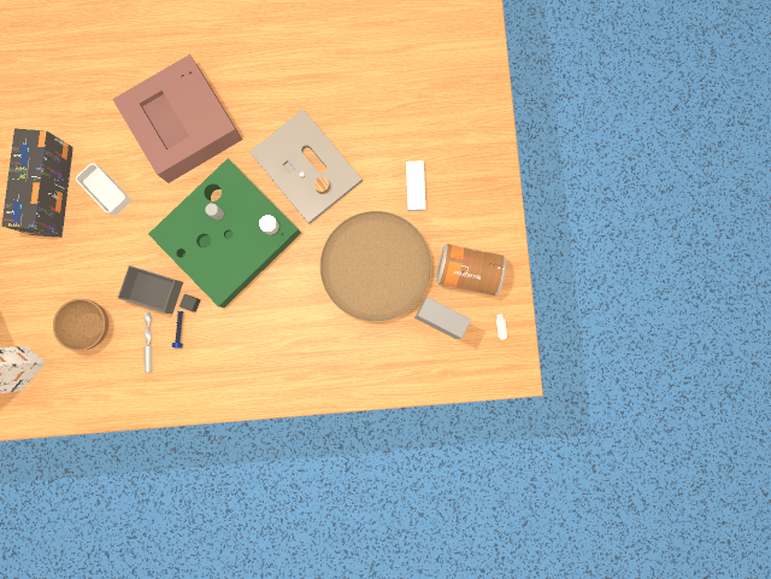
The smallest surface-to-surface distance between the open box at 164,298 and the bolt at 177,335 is 10 mm.
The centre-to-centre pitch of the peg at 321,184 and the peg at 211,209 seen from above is 192 mm.
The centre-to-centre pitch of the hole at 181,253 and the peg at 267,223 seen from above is 165 mm.
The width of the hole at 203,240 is 26 mm.
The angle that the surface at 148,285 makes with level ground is 0 deg.
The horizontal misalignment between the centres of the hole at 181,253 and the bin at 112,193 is 198 mm.
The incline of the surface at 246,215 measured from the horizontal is 0 deg.
